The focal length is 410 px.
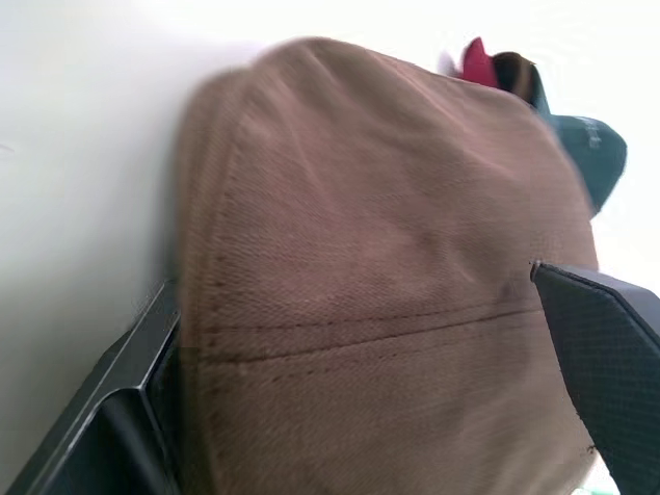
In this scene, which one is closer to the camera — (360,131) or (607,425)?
(607,425)

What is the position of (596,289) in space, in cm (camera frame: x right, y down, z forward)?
(5.1, 0.8, 7.9)

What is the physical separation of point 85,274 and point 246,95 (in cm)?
4.9

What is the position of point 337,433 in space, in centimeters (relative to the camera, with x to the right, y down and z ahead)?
(0.1, 3.2, 7.0)

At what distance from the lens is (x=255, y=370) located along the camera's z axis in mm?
63

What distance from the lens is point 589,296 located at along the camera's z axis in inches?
3.16

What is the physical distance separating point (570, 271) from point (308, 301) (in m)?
0.061

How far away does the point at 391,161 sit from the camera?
0.106 m

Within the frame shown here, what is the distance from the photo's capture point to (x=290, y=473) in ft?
0.216

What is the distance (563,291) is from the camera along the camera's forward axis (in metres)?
0.090

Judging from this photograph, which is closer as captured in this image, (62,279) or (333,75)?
(62,279)

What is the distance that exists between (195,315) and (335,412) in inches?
1.12

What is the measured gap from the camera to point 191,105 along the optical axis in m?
0.104

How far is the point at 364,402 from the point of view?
73 millimetres

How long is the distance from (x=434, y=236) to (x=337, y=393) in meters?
0.049

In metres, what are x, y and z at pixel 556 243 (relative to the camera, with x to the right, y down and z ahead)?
(0.072, -0.001, 0.130)

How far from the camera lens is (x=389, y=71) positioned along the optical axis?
0.124 metres

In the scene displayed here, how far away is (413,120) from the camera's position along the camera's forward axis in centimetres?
11.6

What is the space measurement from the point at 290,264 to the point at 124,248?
41mm

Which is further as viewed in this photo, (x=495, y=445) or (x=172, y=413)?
(x=495, y=445)
